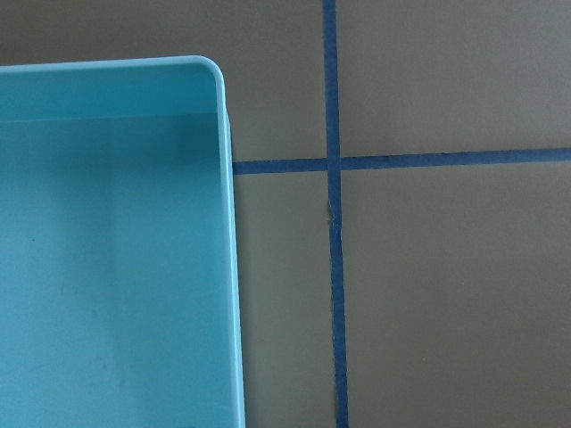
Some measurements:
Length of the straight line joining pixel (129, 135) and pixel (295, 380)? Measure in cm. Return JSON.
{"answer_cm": 23.7}
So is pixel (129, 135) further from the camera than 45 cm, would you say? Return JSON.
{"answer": false}
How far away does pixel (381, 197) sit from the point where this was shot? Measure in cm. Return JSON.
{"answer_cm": 32.9}
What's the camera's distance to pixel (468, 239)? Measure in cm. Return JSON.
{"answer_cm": 33.2}
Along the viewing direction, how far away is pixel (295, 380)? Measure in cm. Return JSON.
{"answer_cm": 33.5}
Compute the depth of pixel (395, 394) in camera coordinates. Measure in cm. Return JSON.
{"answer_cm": 33.7}
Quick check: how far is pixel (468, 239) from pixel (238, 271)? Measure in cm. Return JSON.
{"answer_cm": 18.7}
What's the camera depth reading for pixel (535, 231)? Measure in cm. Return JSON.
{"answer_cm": 33.2}
